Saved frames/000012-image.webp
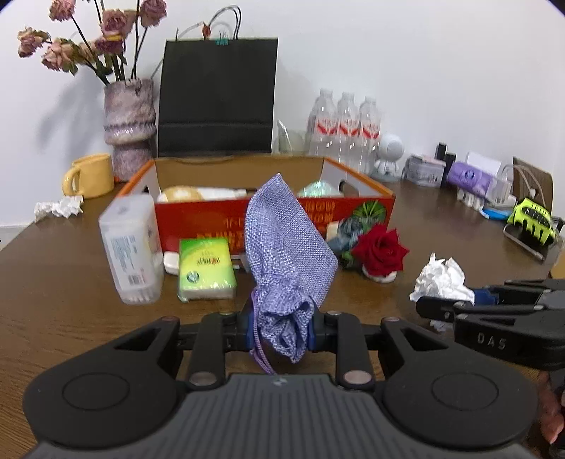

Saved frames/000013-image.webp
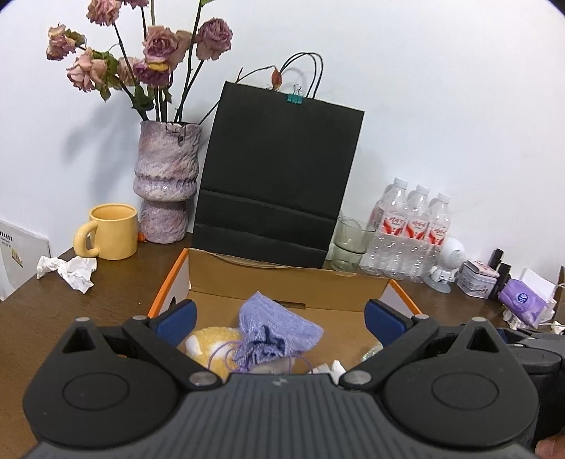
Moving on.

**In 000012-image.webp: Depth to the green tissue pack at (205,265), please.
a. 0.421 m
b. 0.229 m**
b. 0.229 m

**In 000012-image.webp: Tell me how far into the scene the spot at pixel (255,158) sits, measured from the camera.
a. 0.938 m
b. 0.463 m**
b. 0.463 m

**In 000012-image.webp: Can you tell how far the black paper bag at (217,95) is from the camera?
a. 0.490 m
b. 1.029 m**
a. 0.490 m

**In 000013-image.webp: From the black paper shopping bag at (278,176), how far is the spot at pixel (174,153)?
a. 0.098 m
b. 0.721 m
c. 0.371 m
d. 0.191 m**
d. 0.191 m

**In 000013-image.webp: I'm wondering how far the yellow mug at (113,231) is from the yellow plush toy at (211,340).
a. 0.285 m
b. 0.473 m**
a. 0.285 m

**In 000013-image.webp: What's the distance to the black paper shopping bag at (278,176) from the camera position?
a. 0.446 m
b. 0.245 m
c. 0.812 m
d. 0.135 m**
a. 0.446 m

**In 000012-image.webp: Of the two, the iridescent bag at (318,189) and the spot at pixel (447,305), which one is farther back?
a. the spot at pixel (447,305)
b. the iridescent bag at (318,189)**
b. the iridescent bag at (318,189)

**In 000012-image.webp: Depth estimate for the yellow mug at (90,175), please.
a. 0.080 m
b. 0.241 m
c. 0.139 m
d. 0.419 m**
d. 0.419 m

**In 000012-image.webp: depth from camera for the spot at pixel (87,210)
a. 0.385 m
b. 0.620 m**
a. 0.385 m

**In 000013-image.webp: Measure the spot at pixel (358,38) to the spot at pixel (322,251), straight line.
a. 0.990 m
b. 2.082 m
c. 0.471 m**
c. 0.471 m

